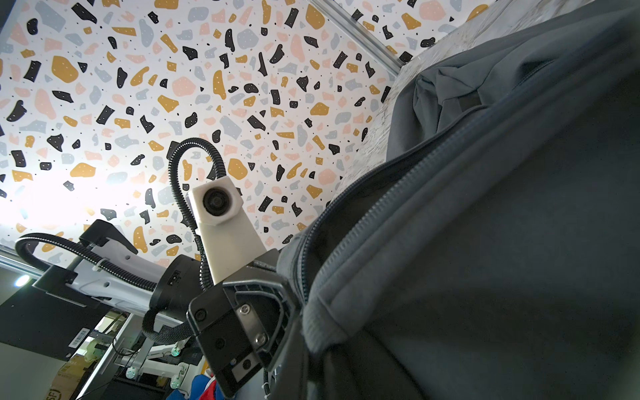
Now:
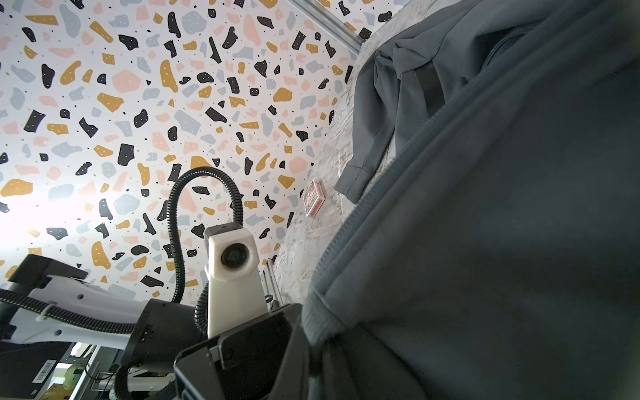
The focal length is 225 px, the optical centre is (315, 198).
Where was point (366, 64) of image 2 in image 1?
[407, 87]
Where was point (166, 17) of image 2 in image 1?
[224, 33]
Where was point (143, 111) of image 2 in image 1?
[194, 114]
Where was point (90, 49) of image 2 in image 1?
[158, 57]
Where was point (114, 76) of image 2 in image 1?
[174, 81]
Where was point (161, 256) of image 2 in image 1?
[192, 248]
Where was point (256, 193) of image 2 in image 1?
[284, 199]
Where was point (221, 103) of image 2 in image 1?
[262, 112]
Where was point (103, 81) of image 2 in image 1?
[164, 85]
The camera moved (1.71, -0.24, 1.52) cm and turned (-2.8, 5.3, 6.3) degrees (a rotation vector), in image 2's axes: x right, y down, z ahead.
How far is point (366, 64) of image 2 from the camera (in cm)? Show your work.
Match in image 1: (407, 87)
Lens distortion: small, but non-square pixels can throw off triangulation
Estimated depth ≈ 44.4 cm
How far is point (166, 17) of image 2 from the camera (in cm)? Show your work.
Match in image 1: (224, 33)
Lens distortion: small, but non-square pixels can throw off triangulation
Estimated depth ≈ 58.8 cm
